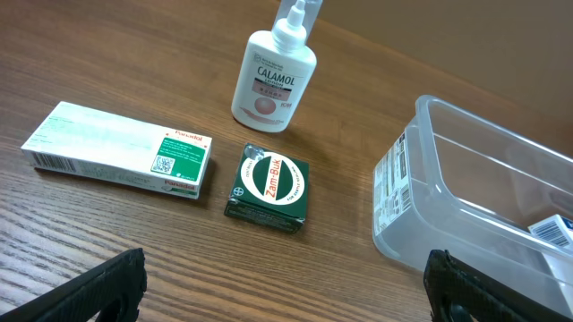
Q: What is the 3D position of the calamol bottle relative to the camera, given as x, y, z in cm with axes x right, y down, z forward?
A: (-0.6, -8.4, 24.3)
